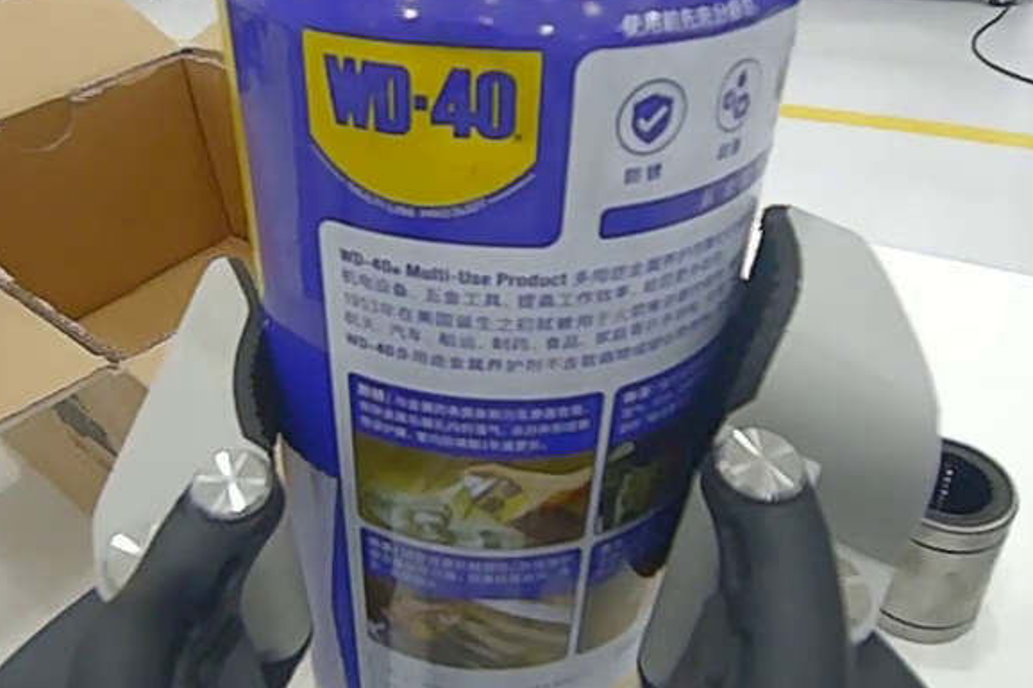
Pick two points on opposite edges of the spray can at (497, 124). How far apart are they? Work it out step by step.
Physical size ~ 5.6 cm
Endpoints: (240, 124), (776, 124)
Apparent size = 776 - 240 = 536 px
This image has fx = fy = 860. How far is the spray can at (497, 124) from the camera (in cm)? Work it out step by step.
Distance from the camera = focal length * physical size / apparent size = 860 * 5.6 / 536 = 9.0 cm
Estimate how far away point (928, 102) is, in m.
2.383
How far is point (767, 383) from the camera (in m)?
0.088
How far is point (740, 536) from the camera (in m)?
0.079
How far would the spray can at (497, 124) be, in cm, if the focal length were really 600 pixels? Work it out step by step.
Distance from the camera = focal length * physical size / apparent size = 600 * 5.6 / 536 = 6.3 cm
